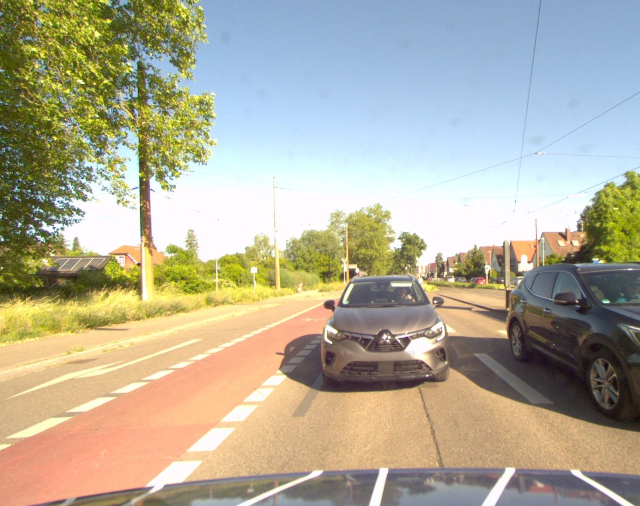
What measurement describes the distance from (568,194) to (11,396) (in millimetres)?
37492

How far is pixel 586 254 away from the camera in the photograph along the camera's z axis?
136 feet

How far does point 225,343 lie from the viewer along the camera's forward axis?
10574 millimetres

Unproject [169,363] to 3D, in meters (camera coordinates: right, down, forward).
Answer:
(-3.09, 2.35, 8.44)

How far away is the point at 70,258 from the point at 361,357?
39.1 meters

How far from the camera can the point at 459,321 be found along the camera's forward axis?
12.7m

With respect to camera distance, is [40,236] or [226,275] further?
[226,275]

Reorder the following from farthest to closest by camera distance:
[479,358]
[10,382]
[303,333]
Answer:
1. [303,333]
2. [10,382]
3. [479,358]

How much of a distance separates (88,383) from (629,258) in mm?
46584

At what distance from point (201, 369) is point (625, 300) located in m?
7.33

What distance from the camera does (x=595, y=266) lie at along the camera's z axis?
116ft

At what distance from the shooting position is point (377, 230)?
79.3m

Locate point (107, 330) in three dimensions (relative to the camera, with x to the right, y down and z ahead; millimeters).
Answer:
(-6638, 2539, 13217)

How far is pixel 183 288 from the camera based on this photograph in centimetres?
2841

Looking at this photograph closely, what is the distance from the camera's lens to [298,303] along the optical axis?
80.7 ft

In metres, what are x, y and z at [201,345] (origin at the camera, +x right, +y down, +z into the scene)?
(-3.02, 2.48, 10.44)

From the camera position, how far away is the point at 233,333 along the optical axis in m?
12.6

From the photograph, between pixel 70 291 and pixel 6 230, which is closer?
pixel 6 230

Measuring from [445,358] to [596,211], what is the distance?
4299 cm

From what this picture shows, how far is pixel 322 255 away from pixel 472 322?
52.4 m

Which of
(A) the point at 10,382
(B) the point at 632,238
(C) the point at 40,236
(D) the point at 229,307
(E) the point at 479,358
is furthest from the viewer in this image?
(B) the point at 632,238

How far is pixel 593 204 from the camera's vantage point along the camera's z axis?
3727 cm
